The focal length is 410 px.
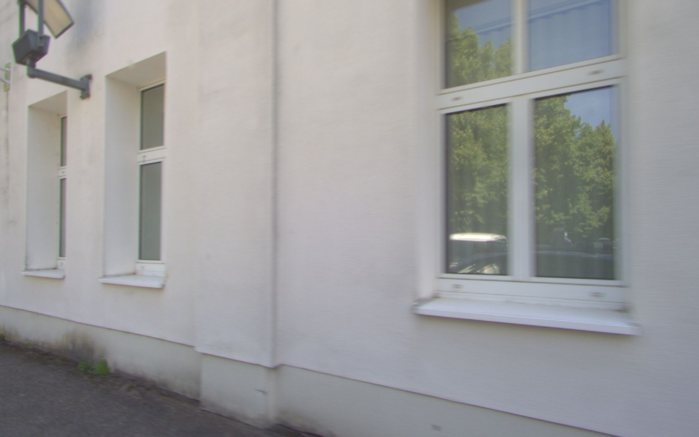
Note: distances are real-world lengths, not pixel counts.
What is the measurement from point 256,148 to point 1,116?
557 centimetres

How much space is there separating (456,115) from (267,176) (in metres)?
1.49

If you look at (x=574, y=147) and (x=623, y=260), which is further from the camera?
(x=574, y=147)

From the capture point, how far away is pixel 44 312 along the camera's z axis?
5.18 m

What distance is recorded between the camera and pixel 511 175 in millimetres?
3179

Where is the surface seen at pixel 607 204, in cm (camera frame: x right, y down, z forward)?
(179, -9, 291)

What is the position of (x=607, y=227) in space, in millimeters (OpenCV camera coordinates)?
(1798, 61, 2906)

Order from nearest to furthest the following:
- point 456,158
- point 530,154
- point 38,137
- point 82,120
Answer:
point 530,154, point 456,158, point 82,120, point 38,137

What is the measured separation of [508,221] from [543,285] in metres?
0.69

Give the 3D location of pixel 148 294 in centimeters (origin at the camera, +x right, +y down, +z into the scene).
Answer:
(-207, 75, 405)

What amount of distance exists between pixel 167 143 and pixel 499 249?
3.71 m

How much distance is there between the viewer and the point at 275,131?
3.18m

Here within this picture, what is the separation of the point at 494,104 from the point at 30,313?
250 inches

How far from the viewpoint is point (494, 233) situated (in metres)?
3.26

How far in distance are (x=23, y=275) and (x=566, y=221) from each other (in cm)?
671

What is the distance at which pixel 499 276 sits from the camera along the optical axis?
3.19 meters

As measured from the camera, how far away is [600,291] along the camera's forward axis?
2.48 m

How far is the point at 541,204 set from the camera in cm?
271

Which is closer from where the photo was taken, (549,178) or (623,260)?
(623,260)

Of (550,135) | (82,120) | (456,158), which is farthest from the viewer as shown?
(82,120)

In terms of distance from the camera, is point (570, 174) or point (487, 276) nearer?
point (487, 276)

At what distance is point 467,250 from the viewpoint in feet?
11.0

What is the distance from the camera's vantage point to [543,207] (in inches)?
105
